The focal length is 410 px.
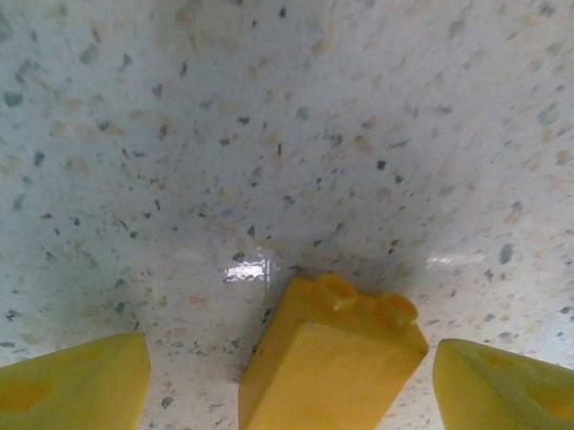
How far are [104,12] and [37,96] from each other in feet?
0.063

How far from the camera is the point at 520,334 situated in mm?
111

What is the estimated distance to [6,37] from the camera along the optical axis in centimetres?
6.7

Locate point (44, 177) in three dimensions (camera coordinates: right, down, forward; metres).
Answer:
(-0.047, -0.007, 0.078)

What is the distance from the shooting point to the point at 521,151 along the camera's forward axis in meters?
0.086

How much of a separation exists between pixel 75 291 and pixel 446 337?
3.68 inches

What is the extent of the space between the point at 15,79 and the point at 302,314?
0.068 metres

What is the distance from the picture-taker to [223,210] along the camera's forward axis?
0.279ft

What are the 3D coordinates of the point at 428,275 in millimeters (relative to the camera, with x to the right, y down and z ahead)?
(34, 15, 99)

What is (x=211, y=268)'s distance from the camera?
0.091 meters

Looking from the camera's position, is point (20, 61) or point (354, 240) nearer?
point (20, 61)

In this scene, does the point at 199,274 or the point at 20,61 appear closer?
the point at 20,61

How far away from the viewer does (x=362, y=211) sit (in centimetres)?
8.9

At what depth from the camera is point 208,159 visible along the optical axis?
0.261 ft

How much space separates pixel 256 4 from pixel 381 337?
6.9 centimetres

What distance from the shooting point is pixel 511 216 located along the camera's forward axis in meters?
0.093

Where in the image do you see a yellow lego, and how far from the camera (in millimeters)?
(332, 367), 88 millimeters

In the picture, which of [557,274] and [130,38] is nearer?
[130,38]
